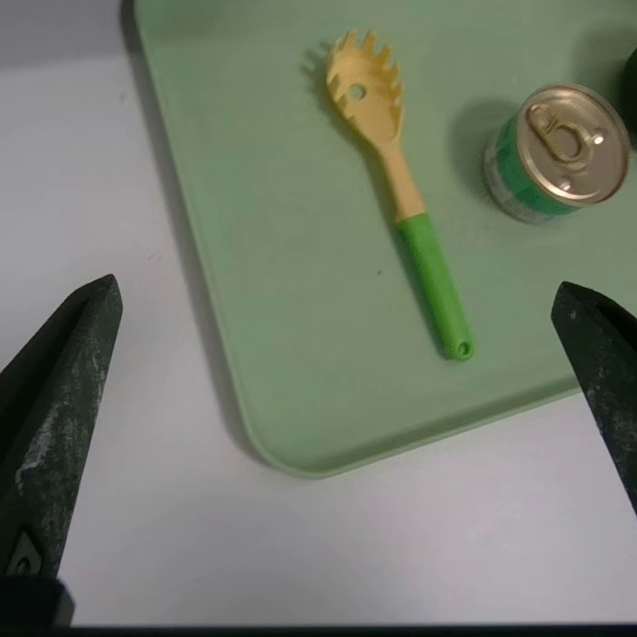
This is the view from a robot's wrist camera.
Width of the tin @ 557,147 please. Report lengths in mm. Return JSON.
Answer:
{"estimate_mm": 75}
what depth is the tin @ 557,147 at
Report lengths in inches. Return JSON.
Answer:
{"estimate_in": 11.5}
